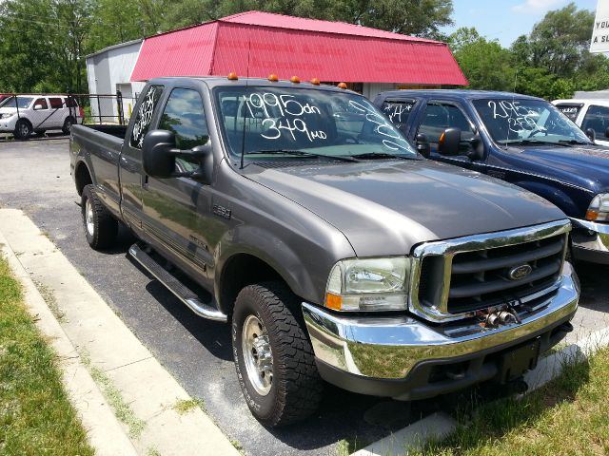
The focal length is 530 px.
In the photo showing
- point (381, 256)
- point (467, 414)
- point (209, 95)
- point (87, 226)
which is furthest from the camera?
point (87, 226)

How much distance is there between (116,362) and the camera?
3719 millimetres

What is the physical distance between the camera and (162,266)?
177 inches

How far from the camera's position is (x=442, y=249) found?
2.44m

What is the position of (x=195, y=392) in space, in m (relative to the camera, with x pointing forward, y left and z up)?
(3.40, 0.70, -1.06)

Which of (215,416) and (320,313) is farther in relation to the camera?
(215,416)

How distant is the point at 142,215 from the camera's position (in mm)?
4559

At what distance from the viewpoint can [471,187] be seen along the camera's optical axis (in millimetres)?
3150

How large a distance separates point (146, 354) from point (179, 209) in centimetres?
108

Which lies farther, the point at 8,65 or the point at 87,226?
the point at 8,65

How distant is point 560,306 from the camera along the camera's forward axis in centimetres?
296

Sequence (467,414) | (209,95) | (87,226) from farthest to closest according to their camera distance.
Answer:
1. (87,226)
2. (209,95)
3. (467,414)

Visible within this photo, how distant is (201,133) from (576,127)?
4.97 m

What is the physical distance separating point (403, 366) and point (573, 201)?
3.23m

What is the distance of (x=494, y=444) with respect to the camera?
275 cm

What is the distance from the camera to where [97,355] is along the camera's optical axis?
12.5 ft

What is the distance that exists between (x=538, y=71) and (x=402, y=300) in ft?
191

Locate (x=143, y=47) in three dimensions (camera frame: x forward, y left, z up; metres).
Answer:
(25.20, 7.67, 8.62)

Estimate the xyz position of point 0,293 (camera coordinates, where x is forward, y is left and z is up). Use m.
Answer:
(4.61, 2.65, -0.57)

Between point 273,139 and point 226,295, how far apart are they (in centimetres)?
110

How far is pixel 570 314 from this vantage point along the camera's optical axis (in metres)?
3.07

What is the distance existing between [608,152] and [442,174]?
3.28 m
